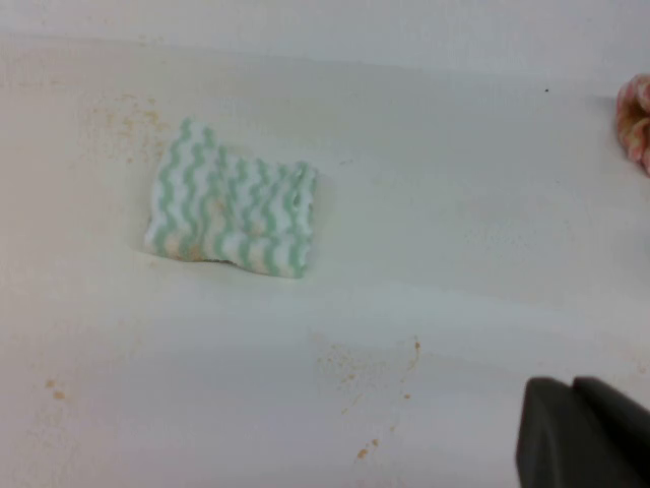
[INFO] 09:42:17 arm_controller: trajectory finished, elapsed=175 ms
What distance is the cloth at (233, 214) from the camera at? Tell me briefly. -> 0.376 meters or so.
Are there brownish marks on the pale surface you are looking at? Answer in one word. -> Yes
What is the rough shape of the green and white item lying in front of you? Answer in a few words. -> Roughly rectangular
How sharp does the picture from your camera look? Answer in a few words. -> Slightly soft and blurry
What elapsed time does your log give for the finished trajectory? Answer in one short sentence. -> The elapsed time was 175 ms.
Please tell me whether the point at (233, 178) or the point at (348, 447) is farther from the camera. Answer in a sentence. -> My answer is the point at (233, 178).
